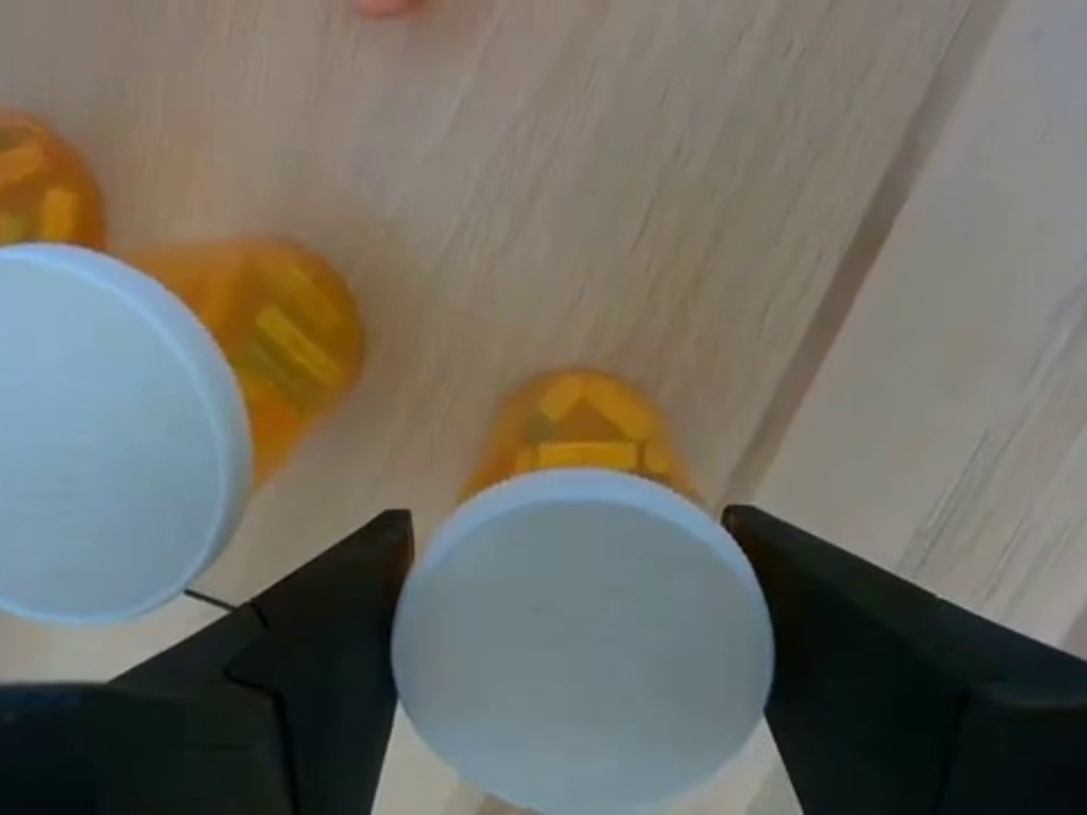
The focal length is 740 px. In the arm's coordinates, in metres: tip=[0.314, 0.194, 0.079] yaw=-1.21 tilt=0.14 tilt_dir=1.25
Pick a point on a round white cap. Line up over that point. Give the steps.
Round white cap: pixel (585, 641)
Going straight down, the gripper lands at: (566, 542)
Gap right in the image ≈ 0.002 m
Gap up in the image ≈ 0.000 m
Image right, in the arm's axes = (cos(yaw), sin(yaw)) = (cos(-1.21), sin(-1.21)) = (0.353, -0.936)
Image up, in the arm's axes = (-sin(yaw), cos(yaw)) = (0.936, 0.353)
Move = gap right × image right + gap up × image up = 0.002 × (0.353, -0.936) + 0.000 × (0.936, 0.353) = (0.001, -0.002) m
Goal = tip + move = (0.314, 0.194) + (0.001, -0.002) = (0.315, 0.192) m
Distance to move = √(0.001² + (-0.002)²) = 0.002 m
Lined up before moving (within 0.02 m)? 0.002 < 0.02, so yes
